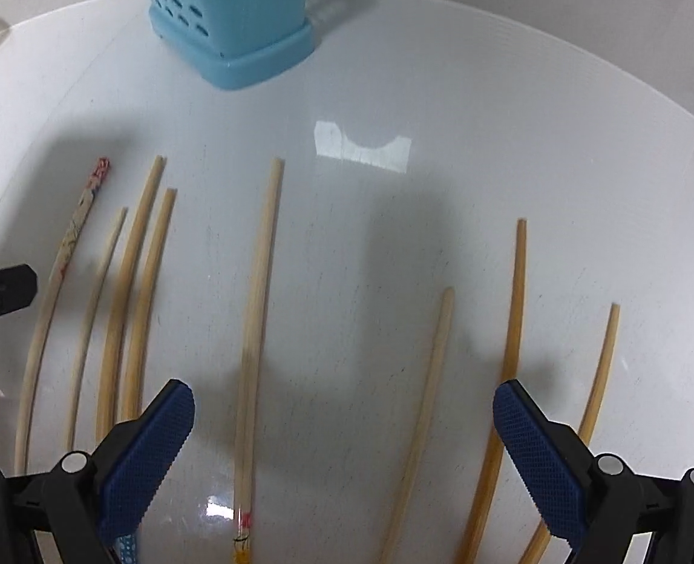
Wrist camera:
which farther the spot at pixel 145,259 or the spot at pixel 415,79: the spot at pixel 415,79
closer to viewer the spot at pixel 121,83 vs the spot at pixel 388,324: the spot at pixel 388,324
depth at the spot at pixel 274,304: 16.1cm
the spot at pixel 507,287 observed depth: 16.9cm
